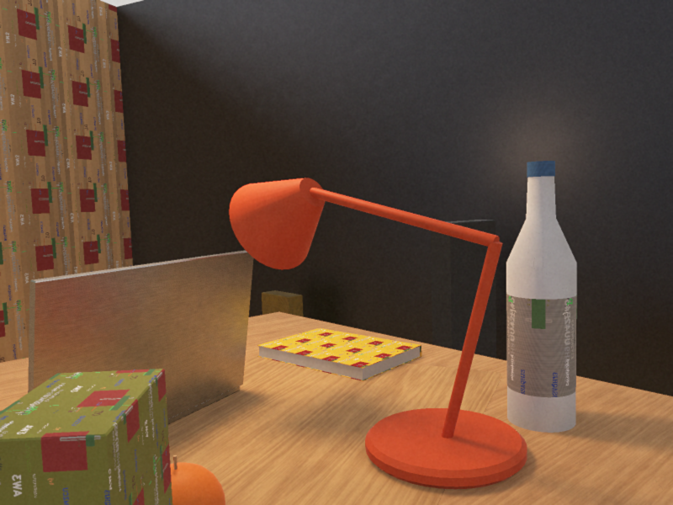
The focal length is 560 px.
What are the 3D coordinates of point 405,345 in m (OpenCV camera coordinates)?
(0.115, 0.156, 0.940)

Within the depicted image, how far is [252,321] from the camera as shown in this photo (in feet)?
4.205

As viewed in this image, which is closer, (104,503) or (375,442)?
(104,503)

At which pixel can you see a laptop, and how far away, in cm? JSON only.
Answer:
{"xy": [148, 326], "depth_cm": 62.2}

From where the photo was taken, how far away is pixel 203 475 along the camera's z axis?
0.422 m

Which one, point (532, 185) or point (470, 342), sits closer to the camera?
point (470, 342)

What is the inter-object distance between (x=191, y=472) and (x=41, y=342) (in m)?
0.202

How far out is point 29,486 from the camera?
0.236m

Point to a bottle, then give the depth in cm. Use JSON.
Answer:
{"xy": [541, 314], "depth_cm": 61.5}

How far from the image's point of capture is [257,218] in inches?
27.04

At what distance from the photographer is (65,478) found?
0.237 meters

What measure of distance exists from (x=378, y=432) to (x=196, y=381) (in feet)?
0.824

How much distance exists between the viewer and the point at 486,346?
2.279m

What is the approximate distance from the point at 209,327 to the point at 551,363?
411mm

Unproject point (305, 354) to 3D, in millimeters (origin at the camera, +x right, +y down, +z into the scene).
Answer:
(-49, 164, 901)

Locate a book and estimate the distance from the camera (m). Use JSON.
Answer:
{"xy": [341, 353], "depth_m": 0.905}

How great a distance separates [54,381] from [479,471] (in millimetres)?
367

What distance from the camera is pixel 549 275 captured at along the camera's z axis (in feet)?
2.000

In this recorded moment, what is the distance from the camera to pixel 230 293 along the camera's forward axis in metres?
0.739
